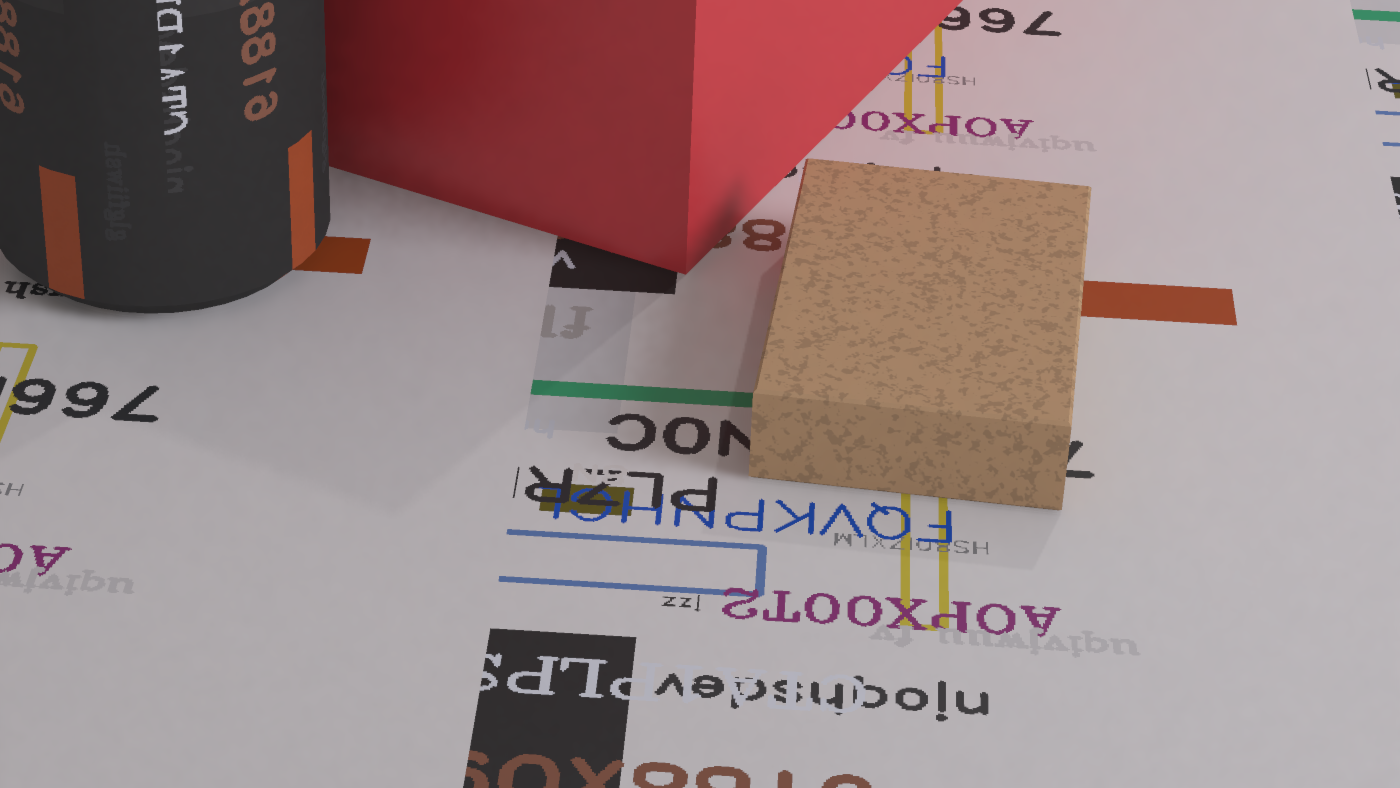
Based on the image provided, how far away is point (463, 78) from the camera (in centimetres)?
88.9

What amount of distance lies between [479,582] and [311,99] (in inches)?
5.92

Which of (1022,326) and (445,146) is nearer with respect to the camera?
(1022,326)

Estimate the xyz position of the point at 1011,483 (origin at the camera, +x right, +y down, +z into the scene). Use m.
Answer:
(0.074, 0.021, 0.801)

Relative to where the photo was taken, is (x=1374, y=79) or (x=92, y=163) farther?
(x=1374, y=79)

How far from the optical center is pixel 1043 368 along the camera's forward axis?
0.809m

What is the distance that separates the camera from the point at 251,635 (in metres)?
0.754

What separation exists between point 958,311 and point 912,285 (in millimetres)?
16

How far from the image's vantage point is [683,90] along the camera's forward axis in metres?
0.857

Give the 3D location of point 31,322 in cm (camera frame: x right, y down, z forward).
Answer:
(-16.9, -1.8, 85.7)

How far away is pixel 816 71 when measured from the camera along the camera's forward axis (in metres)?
0.929

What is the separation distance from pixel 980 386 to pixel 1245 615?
0.083 meters

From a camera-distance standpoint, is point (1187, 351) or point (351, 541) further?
point (1187, 351)

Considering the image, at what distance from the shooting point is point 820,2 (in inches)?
36.10

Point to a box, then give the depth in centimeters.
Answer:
(924,335), 81.9 centimeters

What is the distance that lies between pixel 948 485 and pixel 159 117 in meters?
0.211

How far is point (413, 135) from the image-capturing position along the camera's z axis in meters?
0.906

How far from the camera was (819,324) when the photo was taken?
2.695 feet
